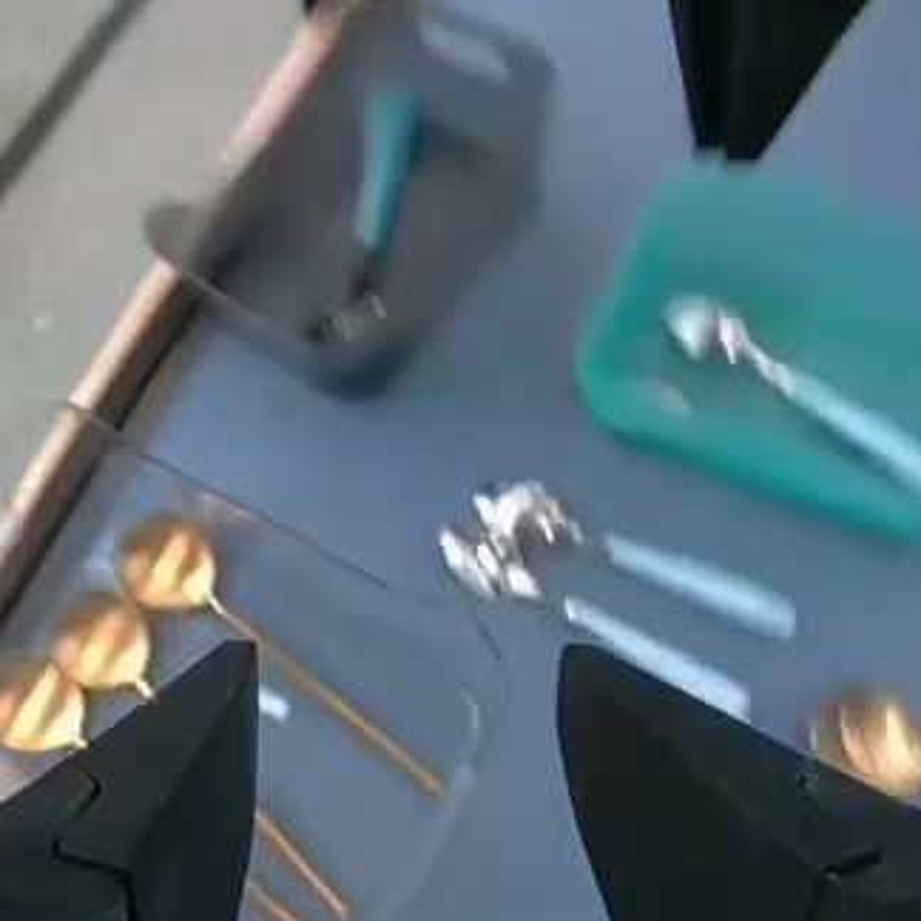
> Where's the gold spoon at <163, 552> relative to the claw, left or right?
left
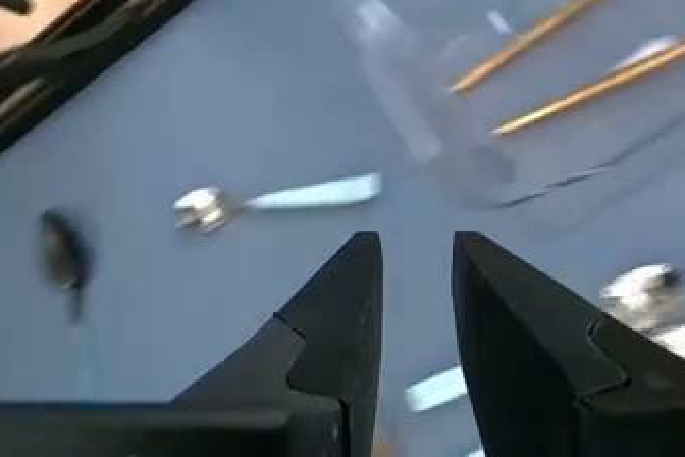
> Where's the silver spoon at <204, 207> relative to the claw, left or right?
left
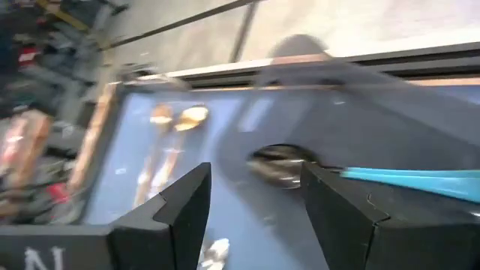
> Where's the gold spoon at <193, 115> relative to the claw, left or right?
left
